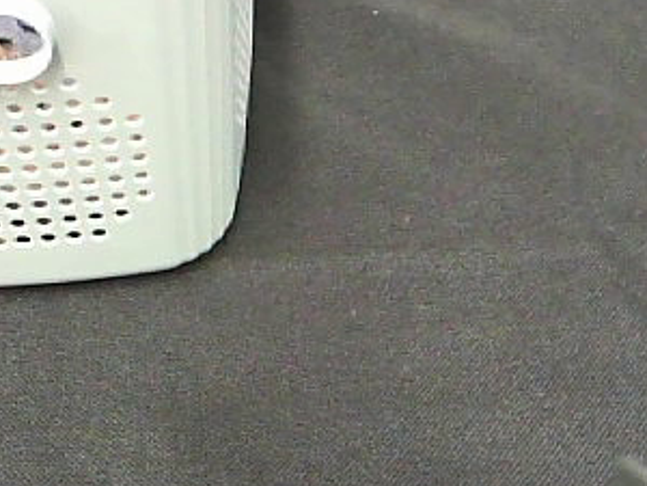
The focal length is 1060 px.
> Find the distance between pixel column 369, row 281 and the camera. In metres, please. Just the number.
0.467
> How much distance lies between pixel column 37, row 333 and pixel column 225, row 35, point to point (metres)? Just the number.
0.150
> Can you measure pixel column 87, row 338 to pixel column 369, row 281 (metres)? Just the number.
0.124
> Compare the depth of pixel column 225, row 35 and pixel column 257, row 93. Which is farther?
pixel column 257, row 93
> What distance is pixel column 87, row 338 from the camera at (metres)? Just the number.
0.444
